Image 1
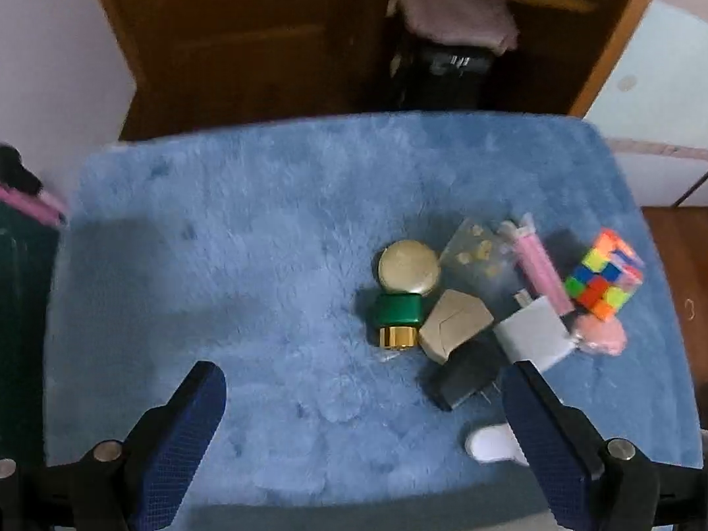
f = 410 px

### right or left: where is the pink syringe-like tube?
right

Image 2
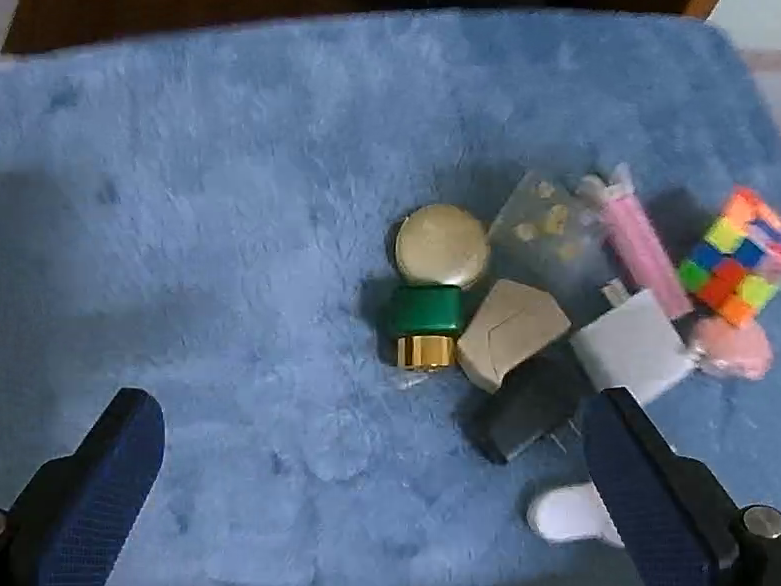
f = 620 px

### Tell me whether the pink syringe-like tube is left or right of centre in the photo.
right

